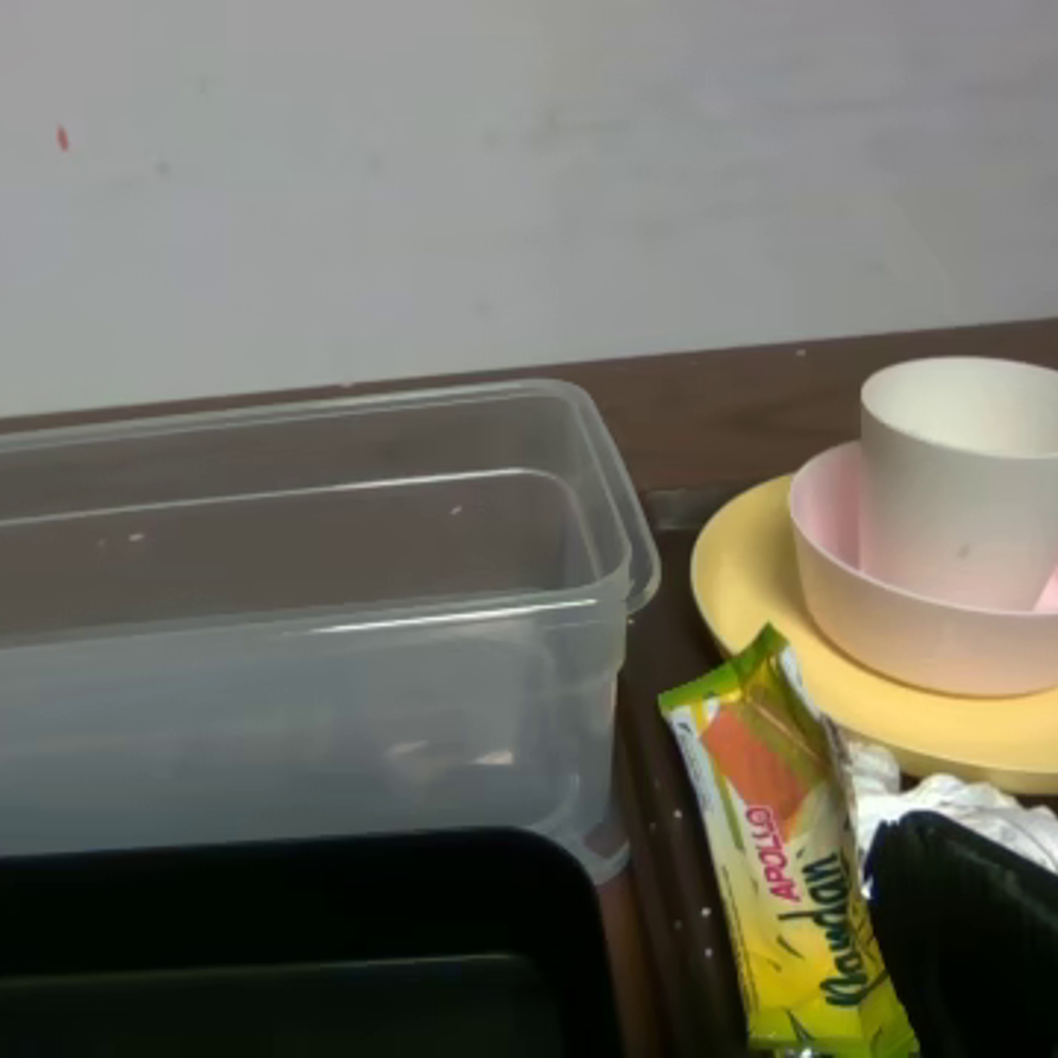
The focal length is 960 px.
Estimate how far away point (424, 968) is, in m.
0.26
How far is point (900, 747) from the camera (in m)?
0.28
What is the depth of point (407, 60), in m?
0.51
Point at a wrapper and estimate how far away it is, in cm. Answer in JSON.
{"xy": [786, 853], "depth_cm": 26.3}
